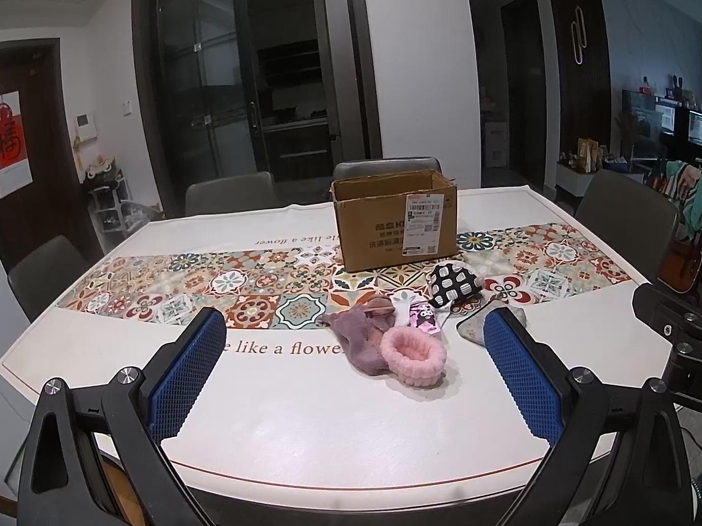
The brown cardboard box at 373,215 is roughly 22.6 cm across.
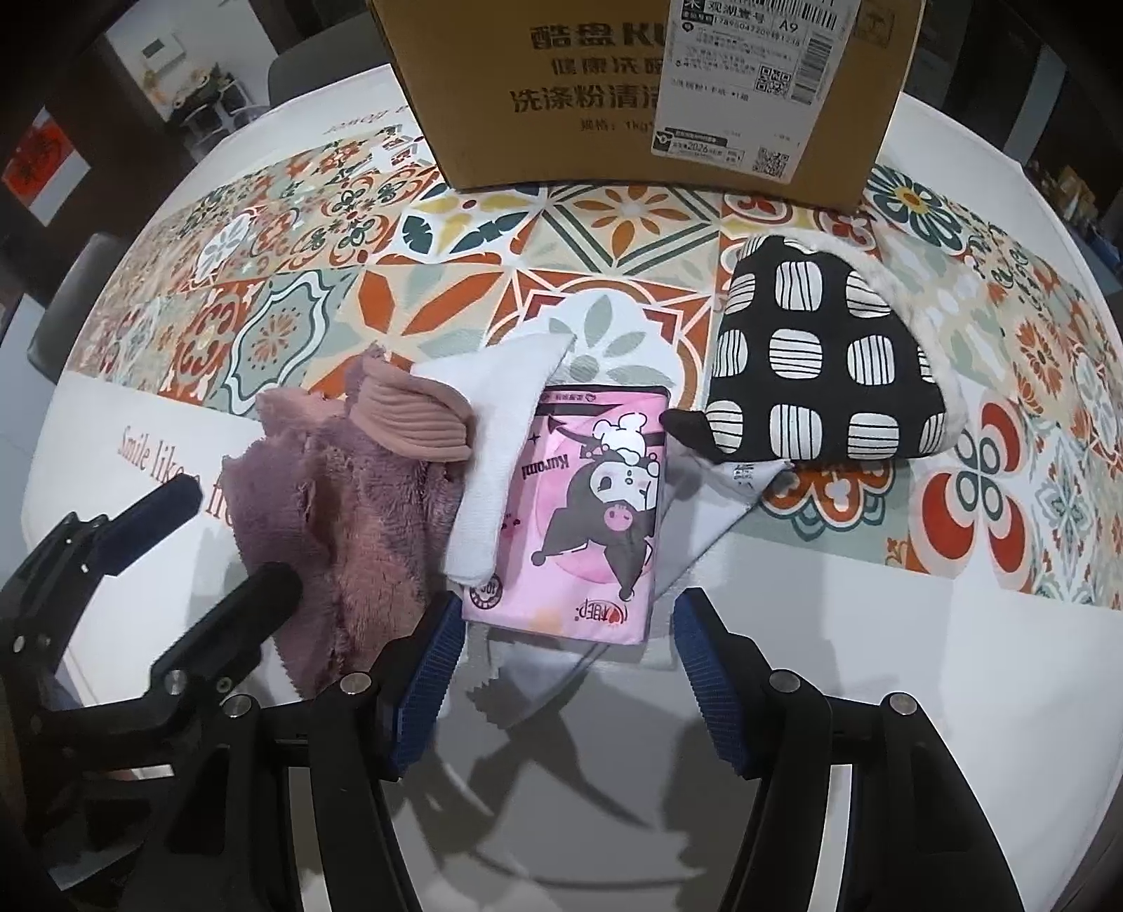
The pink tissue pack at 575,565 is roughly 3.8 cm across.
